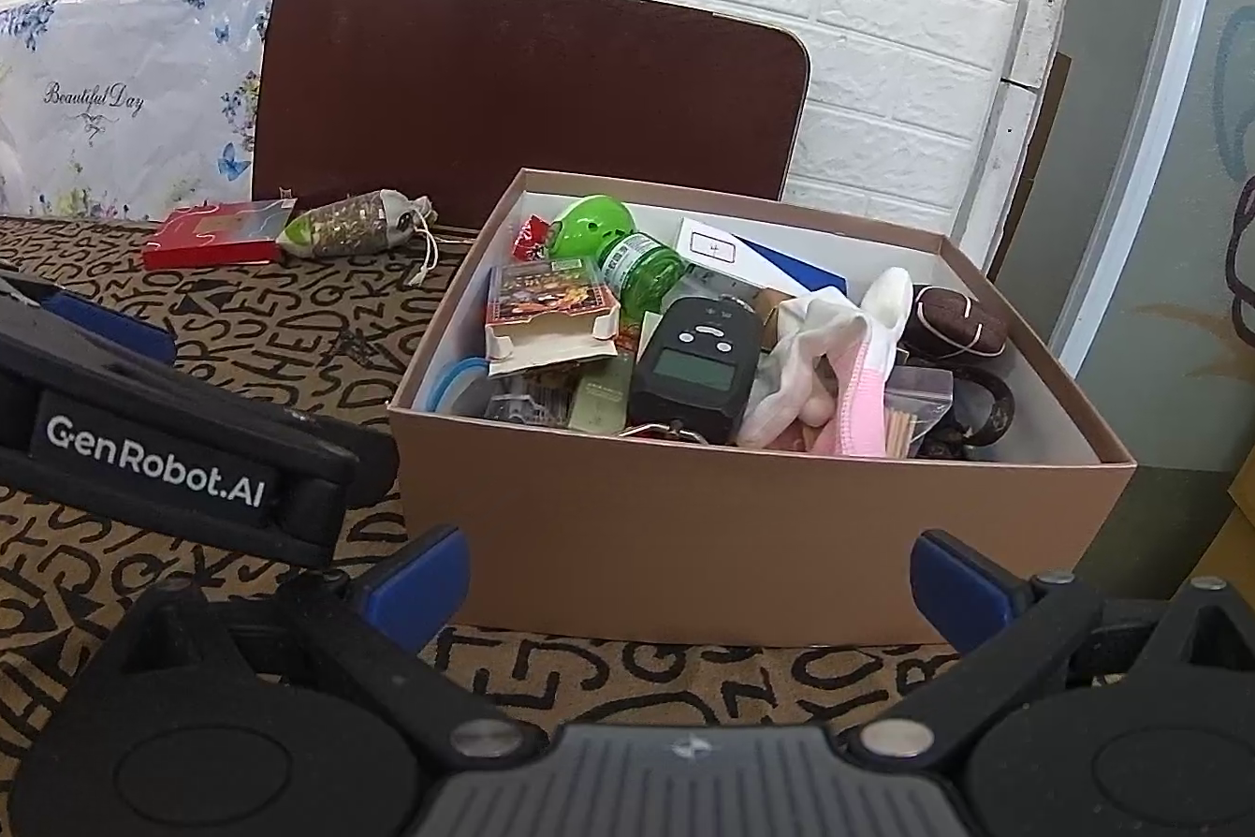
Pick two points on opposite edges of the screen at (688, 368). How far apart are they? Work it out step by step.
Real size: about 3.2 cm
Edge pixels: (657, 360), (731, 379)
Size in pixels = sqrt((731 - 657)^2 + (379 - 360)^2) = 76 px
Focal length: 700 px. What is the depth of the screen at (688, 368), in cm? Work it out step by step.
Depth = focal length * real size / size in pixels = 700 * 3.2 / 76 = 29.5 cm
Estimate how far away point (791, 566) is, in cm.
26.3
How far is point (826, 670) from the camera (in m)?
0.287
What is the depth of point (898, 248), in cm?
47.8
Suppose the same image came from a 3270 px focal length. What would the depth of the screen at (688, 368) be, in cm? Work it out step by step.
Depth = focal length * real size / size in pixels = 3270 * 3.2 / 76 = 137.7 cm
